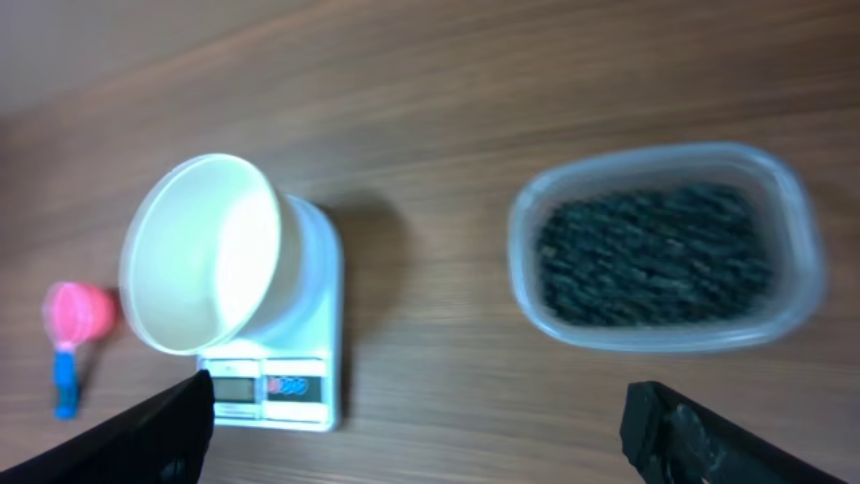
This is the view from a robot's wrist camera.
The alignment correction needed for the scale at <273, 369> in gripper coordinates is 0.141 m to the left and 0.200 m down.
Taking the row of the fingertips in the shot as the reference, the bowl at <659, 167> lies above it.
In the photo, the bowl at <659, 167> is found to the right of the gripper.
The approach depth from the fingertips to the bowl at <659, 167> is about 0.197 m.
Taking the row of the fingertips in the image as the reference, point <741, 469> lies below it.
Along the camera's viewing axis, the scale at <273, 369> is 0.397 m out.
